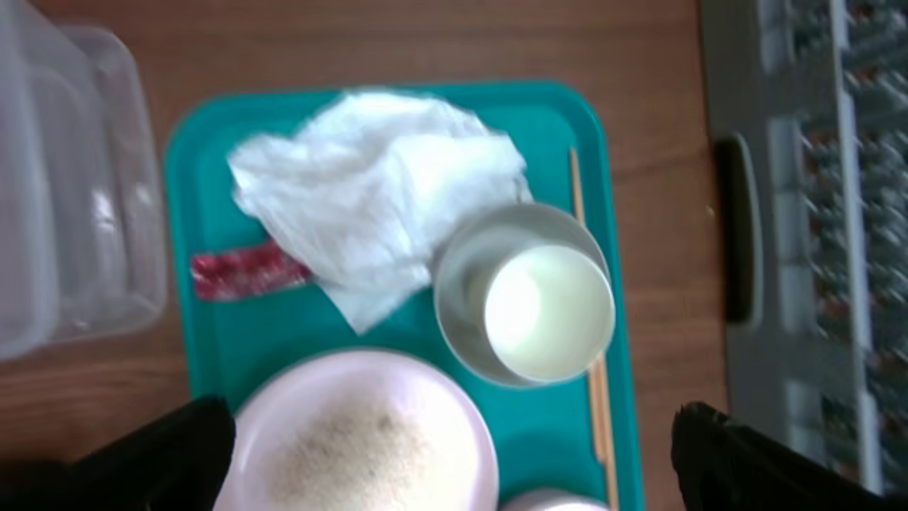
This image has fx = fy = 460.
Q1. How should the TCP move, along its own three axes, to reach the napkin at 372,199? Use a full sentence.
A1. Measured from the fingertips in gripper coordinates, the napkin at 372,199 lies 5.6 cm left, 3.1 cm down and 22.8 cm forward.

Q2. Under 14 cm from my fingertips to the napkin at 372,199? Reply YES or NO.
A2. NO.

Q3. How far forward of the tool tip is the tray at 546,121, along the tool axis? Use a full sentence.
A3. In the pointing direction, the distance still to close between the jaws and the tray at 546,121 is 28.4 cm.

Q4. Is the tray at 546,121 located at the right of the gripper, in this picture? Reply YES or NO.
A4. YES.

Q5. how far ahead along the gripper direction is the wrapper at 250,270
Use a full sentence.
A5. Along where the gripper points, the separation between its tips and the wrapper at 250,270 is 19.0 cm.

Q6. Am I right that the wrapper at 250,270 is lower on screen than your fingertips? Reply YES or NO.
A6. NO.

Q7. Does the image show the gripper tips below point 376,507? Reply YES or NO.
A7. NO.

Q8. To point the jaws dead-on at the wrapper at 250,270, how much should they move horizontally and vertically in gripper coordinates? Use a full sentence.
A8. The in-plane displacement from the gripper axis to the wrapper at 250,270 amounts to 13.2 cm left and 6.6 cm down.

